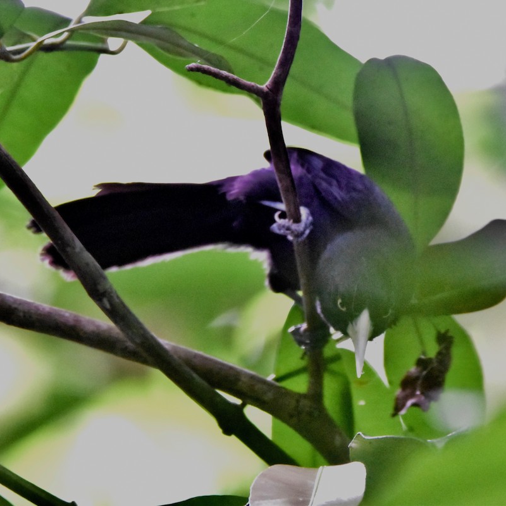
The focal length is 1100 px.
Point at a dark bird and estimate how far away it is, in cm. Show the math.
Pixel: (248, 217)
Edges: (33, 224), (412, 260)
Size in pixels = √((412 − 33)² + (260 − 224)²) = 381 px
Real size ≈ 25.9 cm
Depth = focal length × real size / size in pixels = 1100 × 25.9 / 381 = 74.8 cm
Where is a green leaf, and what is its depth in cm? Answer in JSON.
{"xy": [19, 109], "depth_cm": 57.5}
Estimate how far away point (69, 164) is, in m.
0.882
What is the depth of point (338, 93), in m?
0.574
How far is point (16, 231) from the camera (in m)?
0.916
